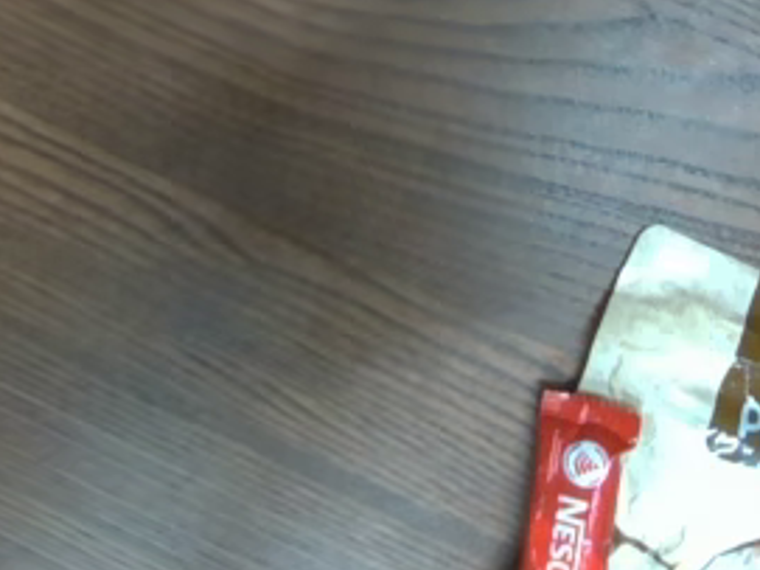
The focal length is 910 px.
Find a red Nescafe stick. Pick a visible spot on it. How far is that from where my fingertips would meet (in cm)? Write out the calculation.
Where the fingertips would meet: pixel (345, 534), depth: about 9.5 cm
Red Nescafe stick: pixel (590, 425), depth: about 30.8 cm
Ahead = object depth - fingertip depth = 30.8 - 9.5 = 21.3 cm
Right of the fingertips: about 8.0 cm
Down from the fingertips: about 3.8 cm
Straight-line distance = sqrt(ahead^2 + right^2 + down^2) = sqrt(21.3^2 + 8.0^2 + 3.8^2) = 23.1 cm
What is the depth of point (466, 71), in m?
0.313
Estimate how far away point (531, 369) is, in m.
0.325
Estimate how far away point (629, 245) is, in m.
0.317
